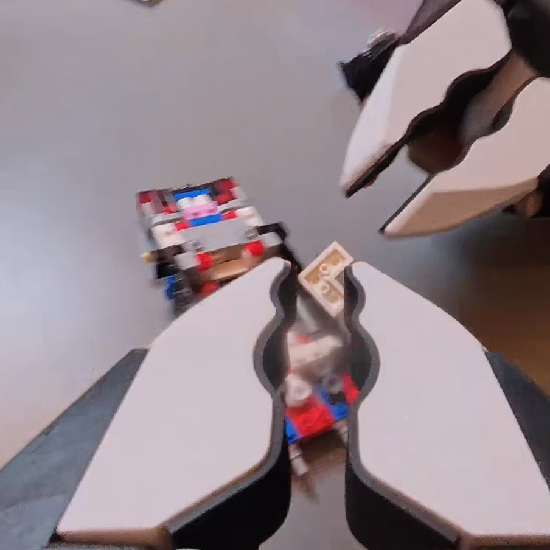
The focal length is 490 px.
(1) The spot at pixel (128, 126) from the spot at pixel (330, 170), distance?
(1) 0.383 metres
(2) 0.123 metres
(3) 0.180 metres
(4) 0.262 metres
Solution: 2
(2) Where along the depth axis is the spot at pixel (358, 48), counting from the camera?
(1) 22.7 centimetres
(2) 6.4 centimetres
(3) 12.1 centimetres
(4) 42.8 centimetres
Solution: 4
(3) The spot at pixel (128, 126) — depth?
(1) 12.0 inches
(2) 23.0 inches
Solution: 1
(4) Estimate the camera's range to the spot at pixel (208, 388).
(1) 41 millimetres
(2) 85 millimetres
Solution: 2
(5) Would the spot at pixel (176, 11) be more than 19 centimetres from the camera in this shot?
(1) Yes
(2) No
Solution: 1
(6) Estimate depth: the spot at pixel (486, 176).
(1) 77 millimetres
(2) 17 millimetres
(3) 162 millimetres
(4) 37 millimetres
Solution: 3
